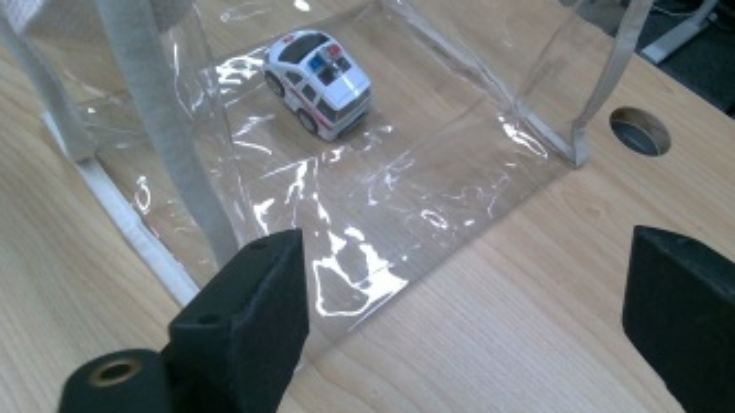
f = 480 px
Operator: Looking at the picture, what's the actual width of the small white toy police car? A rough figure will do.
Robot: 60 millimetres
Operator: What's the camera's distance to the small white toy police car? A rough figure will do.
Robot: 260 millimetres
